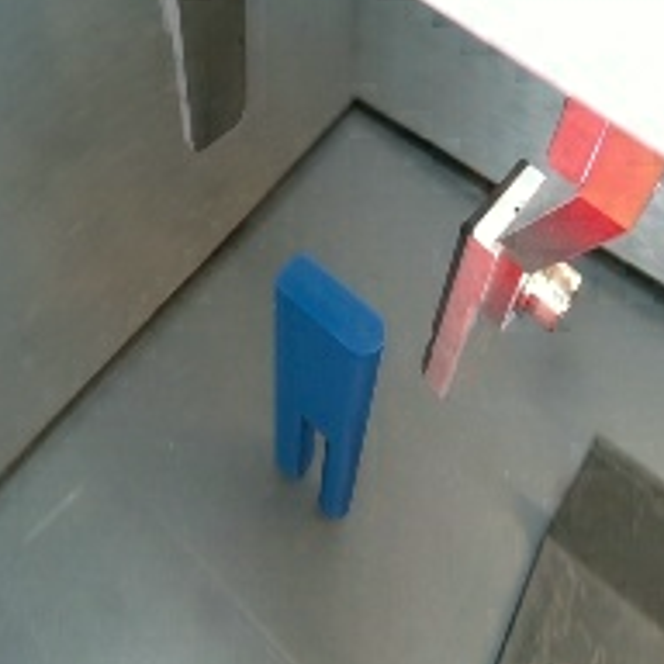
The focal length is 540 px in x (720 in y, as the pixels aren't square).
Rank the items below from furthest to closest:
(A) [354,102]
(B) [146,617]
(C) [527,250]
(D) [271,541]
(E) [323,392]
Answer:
1. (A) [354,102]
2. (D) [271,541]
3. (B) [146,617]
4. (E) [323,392]
5. (C) [527,250]

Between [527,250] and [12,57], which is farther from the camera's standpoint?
[12,57]

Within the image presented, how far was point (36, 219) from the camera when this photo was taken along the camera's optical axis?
246 millimetres

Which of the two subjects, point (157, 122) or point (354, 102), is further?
point (354, 102)

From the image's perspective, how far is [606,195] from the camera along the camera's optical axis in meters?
0.092

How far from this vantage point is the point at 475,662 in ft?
0.751

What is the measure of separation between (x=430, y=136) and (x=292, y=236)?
0.111 meters

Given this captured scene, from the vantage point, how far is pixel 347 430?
20.2 cm

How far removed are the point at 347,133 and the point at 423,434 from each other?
18.1 centimetres

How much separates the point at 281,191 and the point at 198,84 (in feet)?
0.654

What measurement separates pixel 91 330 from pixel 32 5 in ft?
0.393

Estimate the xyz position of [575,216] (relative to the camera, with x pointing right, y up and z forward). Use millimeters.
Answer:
(41, 15, 96)

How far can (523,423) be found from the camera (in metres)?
0.286

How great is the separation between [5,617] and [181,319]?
0.136 m

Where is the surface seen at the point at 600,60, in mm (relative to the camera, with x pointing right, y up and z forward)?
(34, 26, 71)

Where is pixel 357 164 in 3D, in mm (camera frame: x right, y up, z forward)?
(17, 84, 367)

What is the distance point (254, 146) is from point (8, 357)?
6.54 inches

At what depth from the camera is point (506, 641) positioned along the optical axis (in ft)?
0.752

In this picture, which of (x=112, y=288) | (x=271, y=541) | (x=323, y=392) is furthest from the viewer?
(x=112, y=288)

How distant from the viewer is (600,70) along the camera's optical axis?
0.236ft

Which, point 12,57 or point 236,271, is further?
point 236,271

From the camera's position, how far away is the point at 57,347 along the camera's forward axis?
0.252 m

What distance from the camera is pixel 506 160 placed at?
1.158 ft
